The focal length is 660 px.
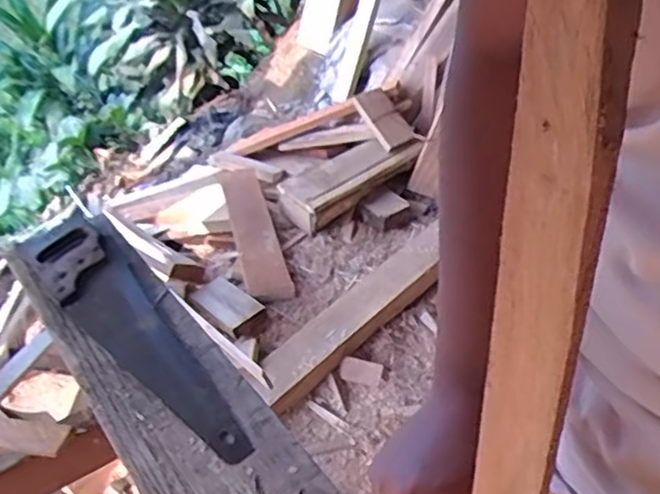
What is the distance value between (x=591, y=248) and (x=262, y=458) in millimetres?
518

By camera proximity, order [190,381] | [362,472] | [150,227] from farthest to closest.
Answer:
[150,227]
[362,472]
[190,381]

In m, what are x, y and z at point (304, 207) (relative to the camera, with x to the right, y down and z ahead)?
(-0.070, -0.109, 1.836)

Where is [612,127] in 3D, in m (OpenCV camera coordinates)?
(0.082, -0.035, 0.193)

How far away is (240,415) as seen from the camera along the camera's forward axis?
0.708 metres

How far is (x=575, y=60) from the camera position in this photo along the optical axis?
7.49 inches

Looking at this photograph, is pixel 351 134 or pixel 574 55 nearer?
pixel 574 55

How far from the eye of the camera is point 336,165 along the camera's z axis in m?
1.971

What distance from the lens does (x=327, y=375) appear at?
151.0 centimetres

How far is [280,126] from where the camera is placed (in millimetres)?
2391

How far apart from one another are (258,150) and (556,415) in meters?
2.099

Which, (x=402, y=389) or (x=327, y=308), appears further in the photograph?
(x=327, y=308)

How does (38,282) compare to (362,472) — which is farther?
(362,472)

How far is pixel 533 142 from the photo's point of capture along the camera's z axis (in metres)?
0.215

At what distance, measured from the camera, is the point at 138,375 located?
765mm

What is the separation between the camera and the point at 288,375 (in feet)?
4.737

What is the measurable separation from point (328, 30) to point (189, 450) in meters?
2.187

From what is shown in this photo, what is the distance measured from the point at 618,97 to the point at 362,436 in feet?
4.227

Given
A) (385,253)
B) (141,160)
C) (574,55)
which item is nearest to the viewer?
(574,55)

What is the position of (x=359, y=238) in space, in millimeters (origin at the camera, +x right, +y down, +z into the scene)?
(84, -23, 1889)

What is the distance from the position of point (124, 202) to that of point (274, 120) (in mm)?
636

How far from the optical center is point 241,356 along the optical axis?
1178 mm

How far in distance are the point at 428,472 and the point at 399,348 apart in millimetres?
1174
